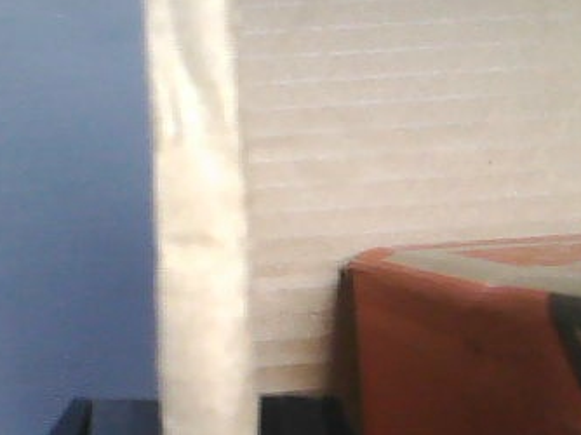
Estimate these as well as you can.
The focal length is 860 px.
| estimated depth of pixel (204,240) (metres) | 0.087 |
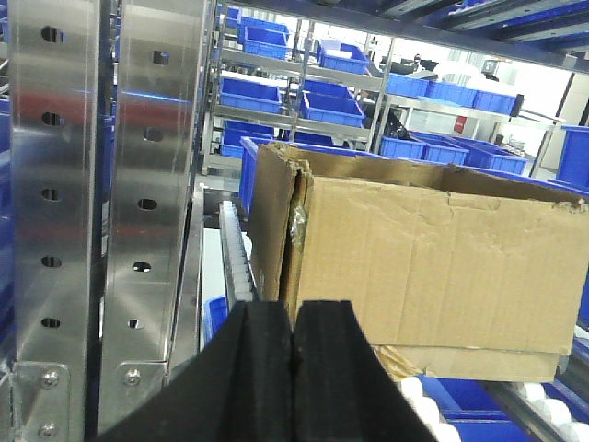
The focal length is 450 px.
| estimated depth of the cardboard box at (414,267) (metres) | 0.430 |
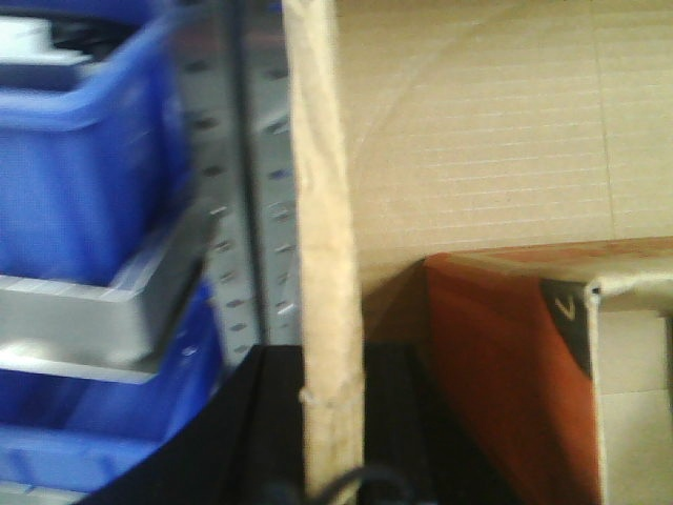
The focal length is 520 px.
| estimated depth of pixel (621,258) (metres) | 0.126 |
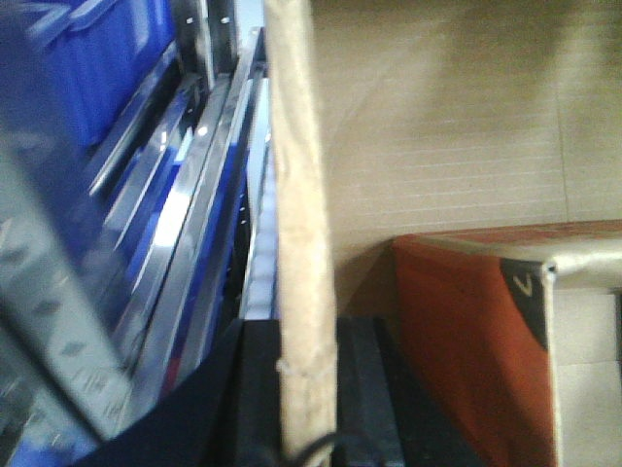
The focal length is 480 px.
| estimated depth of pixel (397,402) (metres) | 0.082 |
